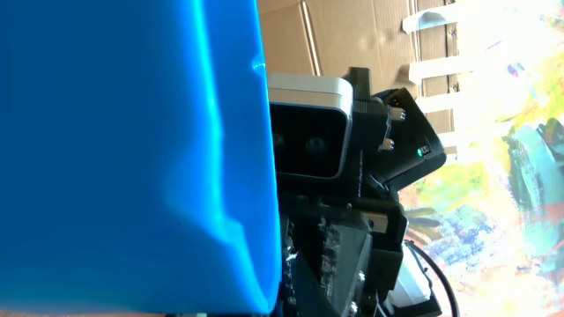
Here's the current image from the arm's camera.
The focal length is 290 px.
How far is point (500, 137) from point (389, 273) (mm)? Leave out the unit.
1069

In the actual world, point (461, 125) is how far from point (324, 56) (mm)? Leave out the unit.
521

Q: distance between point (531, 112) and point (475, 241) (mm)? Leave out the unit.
522

